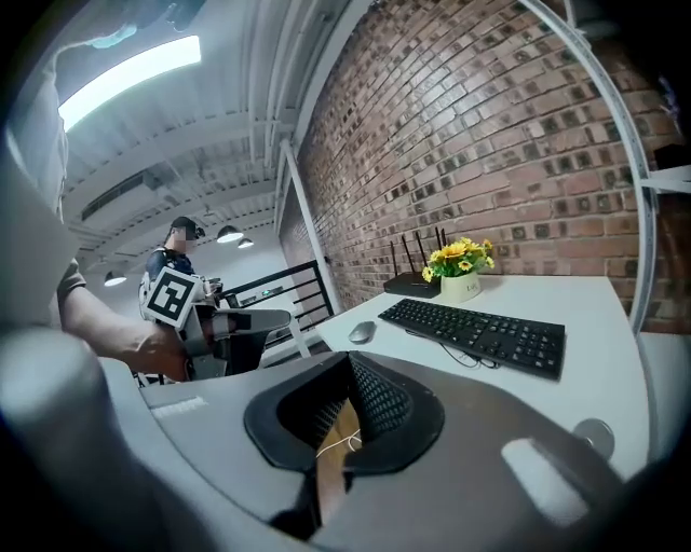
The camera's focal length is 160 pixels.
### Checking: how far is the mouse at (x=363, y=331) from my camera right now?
16.9 inches

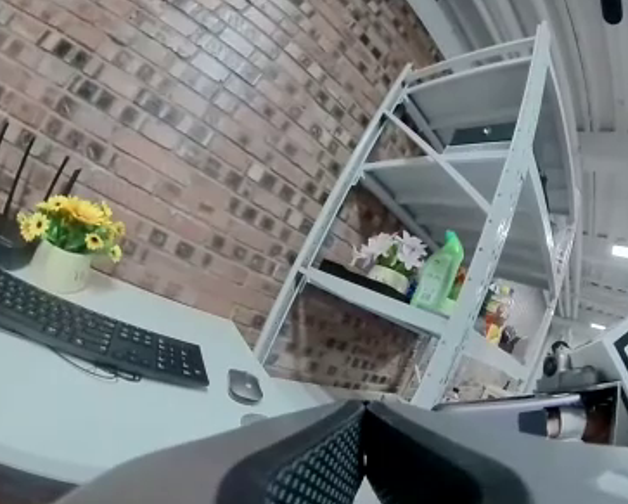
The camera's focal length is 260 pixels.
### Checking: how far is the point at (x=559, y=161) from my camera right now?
28.8 inches

